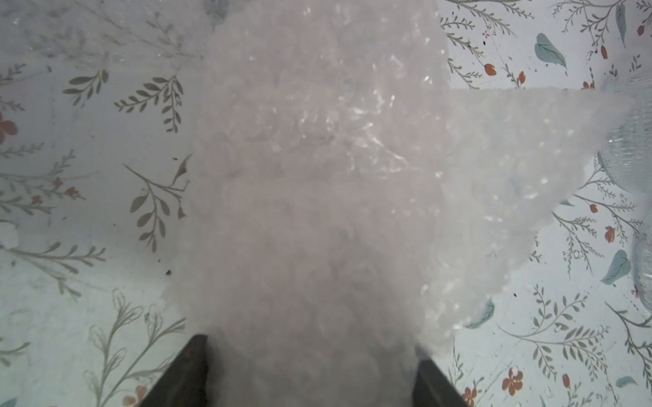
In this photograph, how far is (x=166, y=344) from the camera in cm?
13.8

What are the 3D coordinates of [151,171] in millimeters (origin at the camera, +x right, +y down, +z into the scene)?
(-79, -14, 133)

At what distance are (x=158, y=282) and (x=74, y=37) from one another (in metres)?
0.107

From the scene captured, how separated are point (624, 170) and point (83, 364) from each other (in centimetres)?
33.8

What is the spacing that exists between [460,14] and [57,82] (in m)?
0.213

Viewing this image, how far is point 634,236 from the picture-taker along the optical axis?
0.758 ft

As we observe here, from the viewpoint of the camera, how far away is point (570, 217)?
212 millimetres

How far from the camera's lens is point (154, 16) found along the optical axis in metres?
0.130

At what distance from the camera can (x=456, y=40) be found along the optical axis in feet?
0.594

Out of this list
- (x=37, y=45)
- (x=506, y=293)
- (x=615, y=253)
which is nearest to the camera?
(x=37, y=45)

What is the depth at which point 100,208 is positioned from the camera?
12.8 cm

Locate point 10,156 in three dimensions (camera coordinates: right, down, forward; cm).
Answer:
(-13.0, -1.8, 11.7)

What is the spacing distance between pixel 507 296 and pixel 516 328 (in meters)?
0.020

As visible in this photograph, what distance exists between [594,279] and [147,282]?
0.276 metres

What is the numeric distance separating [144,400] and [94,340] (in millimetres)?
95

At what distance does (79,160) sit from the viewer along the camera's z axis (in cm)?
12.5

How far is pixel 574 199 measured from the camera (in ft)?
0.699

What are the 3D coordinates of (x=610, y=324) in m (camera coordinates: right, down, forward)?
(0.194, 0.077, 0.225)

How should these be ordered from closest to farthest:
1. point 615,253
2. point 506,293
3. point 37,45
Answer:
1. point 37,45
2. point 506,293
3. point 615,253

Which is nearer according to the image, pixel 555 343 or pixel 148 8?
pixel 148 8

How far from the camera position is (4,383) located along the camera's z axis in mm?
121

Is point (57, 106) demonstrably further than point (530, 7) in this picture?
No

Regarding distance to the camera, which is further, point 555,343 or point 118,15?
point 555,343
